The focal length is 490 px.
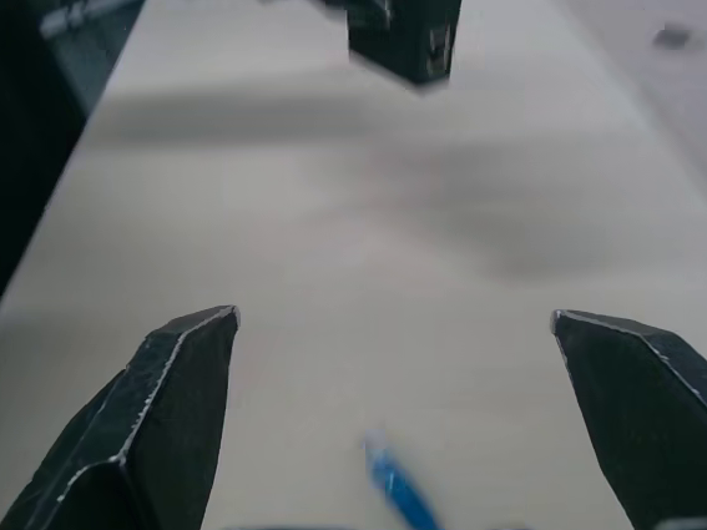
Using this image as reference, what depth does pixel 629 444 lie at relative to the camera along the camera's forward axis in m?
0.076

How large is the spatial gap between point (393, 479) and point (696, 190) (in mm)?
234

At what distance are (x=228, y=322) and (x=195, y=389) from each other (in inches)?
0.91

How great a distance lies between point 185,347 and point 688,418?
0.233 ft

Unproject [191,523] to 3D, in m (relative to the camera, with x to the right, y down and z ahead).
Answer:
(-0.024, 0.038, 0.072)

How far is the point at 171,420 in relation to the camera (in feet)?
0.220

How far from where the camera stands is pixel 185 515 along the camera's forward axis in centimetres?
7.0

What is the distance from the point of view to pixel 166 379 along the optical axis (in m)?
0.067

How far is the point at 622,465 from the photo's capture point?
0.257 feet

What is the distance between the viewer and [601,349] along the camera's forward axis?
0.277 ft

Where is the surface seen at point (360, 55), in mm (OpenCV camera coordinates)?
(4, -101, 238)

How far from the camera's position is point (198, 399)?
7.7 cm

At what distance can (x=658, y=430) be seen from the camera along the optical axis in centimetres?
7.0

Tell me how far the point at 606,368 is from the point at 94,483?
7.8 centimetres

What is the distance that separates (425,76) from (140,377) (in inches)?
7.57

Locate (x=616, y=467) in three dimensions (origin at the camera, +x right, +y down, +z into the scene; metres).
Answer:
(0.044, 0.033, 0.080)

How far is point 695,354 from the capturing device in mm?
70
